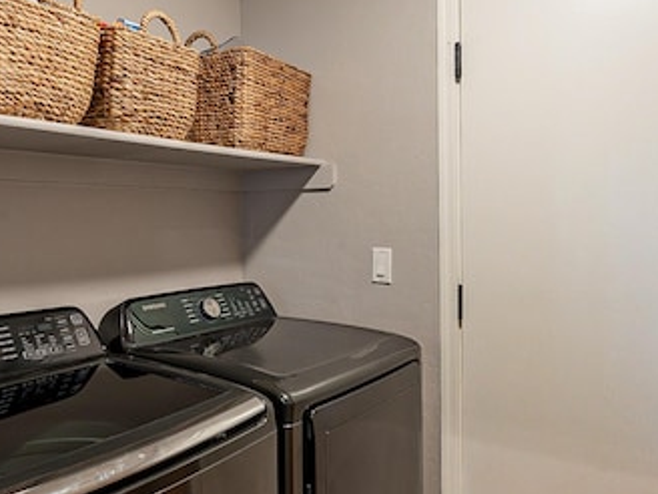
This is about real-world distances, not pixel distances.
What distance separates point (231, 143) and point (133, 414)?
37.9 inches

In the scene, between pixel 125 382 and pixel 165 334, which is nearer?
pixel 125 382

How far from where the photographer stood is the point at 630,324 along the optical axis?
170 centimetres

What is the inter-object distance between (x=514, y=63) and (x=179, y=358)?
1.26 m

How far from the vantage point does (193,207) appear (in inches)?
84.3

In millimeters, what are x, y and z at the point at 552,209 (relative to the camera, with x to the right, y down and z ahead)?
(628, -109, 1787)

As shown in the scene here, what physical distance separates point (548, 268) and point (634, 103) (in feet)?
1.62

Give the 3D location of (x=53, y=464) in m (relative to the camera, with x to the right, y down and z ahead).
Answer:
(-0.40, 0.31, 0.87)

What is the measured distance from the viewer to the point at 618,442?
1725 mm

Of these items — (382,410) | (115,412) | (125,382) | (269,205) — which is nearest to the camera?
(115,412)

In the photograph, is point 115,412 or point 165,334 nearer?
point 115,412

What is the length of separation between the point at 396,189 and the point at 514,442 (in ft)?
2.75

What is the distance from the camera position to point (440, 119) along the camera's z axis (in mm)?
1925

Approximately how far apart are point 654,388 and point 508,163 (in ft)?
2.32

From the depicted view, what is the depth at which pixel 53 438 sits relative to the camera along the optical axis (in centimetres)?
98

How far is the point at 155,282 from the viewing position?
199 cm

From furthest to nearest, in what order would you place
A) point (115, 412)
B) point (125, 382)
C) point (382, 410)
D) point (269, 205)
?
point (269, 205)
point (382, 410)
point (125, 382)
point (115, 412)

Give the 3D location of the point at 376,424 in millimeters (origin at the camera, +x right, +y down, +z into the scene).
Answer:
(111, 433, 1540)

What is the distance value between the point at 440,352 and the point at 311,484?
78 cm

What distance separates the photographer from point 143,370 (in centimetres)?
141

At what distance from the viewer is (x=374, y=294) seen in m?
2.09

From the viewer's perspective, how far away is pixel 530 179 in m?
1.82

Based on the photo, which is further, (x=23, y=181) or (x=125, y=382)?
(x=23, y=181)
